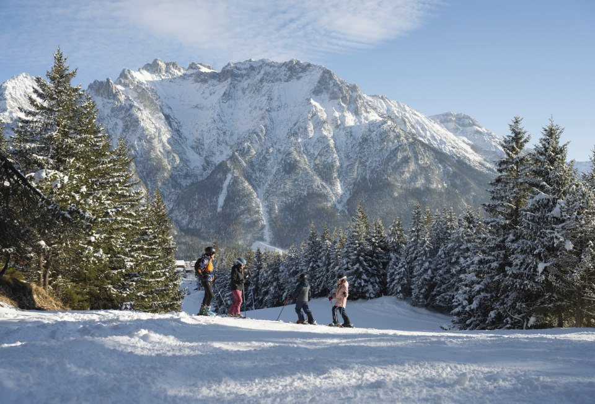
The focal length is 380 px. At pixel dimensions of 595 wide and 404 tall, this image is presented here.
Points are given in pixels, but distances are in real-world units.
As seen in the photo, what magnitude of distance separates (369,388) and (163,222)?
27.0 m

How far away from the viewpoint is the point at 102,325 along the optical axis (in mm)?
7527

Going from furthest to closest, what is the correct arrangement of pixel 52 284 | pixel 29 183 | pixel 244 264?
pixel 52 284 → pixel 244 264 → pixel 29 183

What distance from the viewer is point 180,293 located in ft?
97.8

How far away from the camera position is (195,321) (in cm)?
908

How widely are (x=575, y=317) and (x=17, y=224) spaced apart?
2146 centimetres

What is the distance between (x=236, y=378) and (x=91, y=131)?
51.7ft

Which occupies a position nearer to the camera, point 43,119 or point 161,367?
point 161,367

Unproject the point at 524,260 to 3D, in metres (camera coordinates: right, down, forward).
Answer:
(10.48, 2.70, 17.34)

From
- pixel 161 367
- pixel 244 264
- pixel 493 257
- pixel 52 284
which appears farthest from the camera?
pixel 493 257

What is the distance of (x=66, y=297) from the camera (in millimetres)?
16031

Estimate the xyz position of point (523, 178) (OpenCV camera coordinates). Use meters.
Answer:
(11.18, -1.15, 18.61)

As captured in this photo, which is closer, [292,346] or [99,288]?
[292,346]

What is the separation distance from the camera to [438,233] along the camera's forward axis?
43.4 meters

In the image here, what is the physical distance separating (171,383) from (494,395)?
367cm

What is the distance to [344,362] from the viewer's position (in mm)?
5402

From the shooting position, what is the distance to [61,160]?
1555 centimetres

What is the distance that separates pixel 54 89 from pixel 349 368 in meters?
17.1

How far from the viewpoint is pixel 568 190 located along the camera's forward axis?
17484 millimetres

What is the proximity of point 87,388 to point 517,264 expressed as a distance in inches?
722

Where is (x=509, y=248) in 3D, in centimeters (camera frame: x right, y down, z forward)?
(1040, 227, 1847)

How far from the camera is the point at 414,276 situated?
4159cm

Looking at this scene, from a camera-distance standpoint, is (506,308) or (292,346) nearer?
(292,346)
